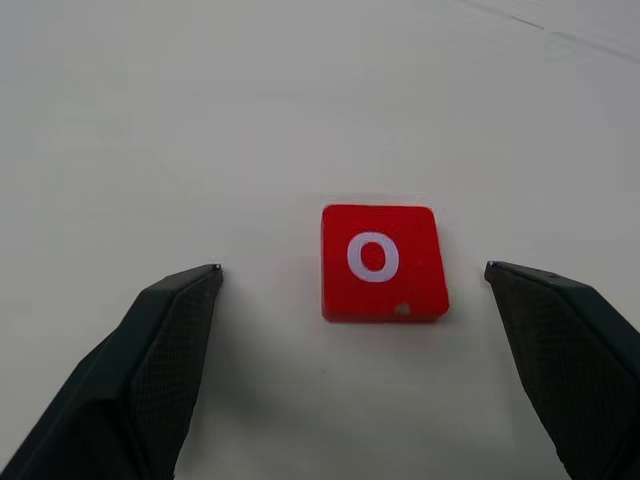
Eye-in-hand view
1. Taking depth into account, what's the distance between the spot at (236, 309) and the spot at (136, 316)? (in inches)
roughly 1.3 inches
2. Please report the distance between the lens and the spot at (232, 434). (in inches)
I'd say 3.3 inches.
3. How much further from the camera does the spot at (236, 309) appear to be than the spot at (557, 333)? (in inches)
It's 1.0 inches deeper.
